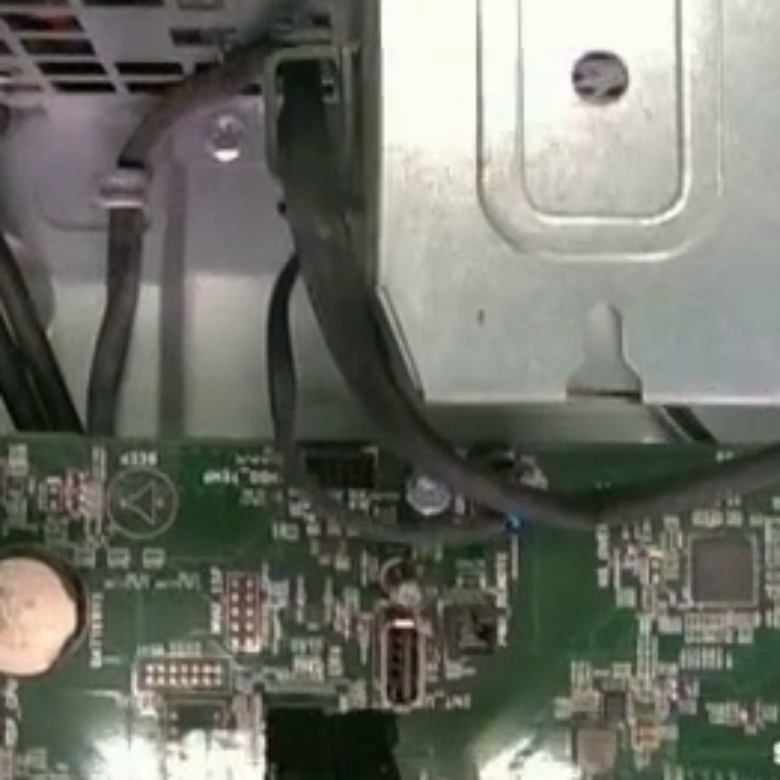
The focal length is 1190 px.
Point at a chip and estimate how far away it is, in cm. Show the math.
Position in the image: (721, 561)
Opposite edges: (723, 531), (723, 605)
Apparent size = 605 - 531 = 74 px
Physical size ~ 1.3 cm
Depth = focal length * physical size / apparent size = 1190 * 1.3 / 74 = 20.9 cm
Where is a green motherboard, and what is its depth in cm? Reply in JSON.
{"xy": [742, 686], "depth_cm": 20.5}
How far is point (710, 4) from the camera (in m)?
0.129
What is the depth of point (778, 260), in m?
0.128
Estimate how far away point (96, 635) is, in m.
0.207
